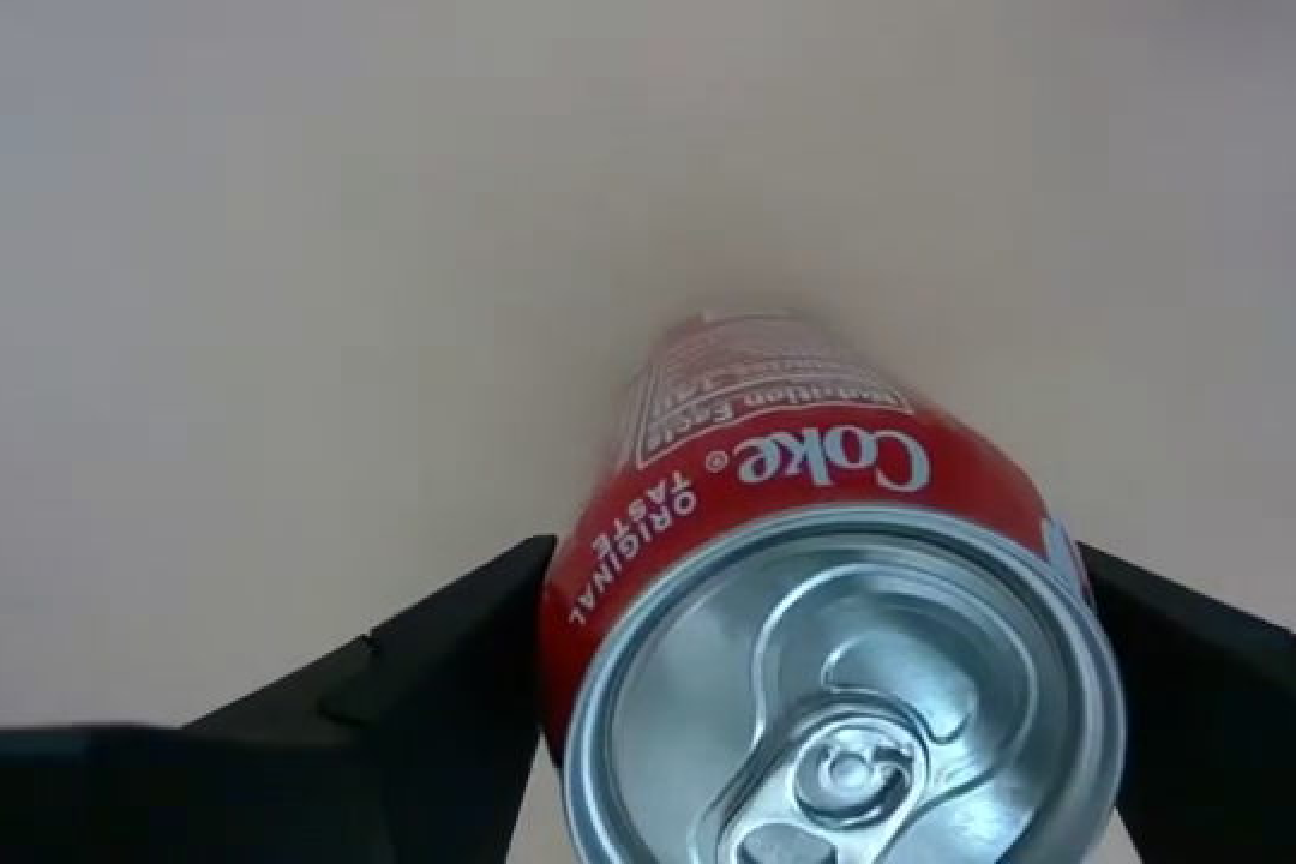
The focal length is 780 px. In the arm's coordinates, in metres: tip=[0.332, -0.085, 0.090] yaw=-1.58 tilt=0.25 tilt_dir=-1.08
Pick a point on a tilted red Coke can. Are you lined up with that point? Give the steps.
Tilted red Coke can: at (834, 697)
Where the gripper would land: (803, 575)
Error right in the picture ≈ -0.008 m (as if seen from straight overhead; perspective puts the point's pixel right of the landing spot)
Error up in the picture ≈ 0.002 m
Picture right, in the arm's axes = (cos(yaw), sin(yaw)) = (cos(-1.58), sin(-1.58)) = (-0.009, -1.000)
Picture up, in the arm's axes = (-sin(yaw), cos(yaw)) = (1.000, -0.009)
Move = error right × picture right + error up × picture up = -0.008 × (-0.009, -1.000) + 0.002 × (1.000, -0.009) = (0.002, 0.008) m
New position = tip + move = (0.332, -0.085) + (0.002, 0.008) = (0.334, -0.077) m
Length of the move = √(0.002² + 0.008²) = 0.008 m
Lined up (within 0.02 m)? 0.008 < 0.02, so yes
